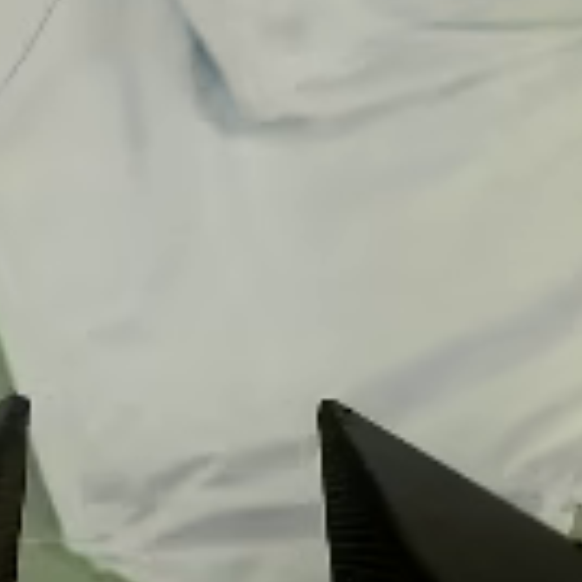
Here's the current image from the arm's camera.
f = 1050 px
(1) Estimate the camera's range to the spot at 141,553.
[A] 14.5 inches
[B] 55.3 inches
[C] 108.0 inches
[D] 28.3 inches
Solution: A
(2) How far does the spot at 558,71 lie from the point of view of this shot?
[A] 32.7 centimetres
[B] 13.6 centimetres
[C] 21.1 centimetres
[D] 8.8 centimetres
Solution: A
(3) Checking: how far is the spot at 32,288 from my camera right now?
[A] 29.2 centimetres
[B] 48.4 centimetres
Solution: A
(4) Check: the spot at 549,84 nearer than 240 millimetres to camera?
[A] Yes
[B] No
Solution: B
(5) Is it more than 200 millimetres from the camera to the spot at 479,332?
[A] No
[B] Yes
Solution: B
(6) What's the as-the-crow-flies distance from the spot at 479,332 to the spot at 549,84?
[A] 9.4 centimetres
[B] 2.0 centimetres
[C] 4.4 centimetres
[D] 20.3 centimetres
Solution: A
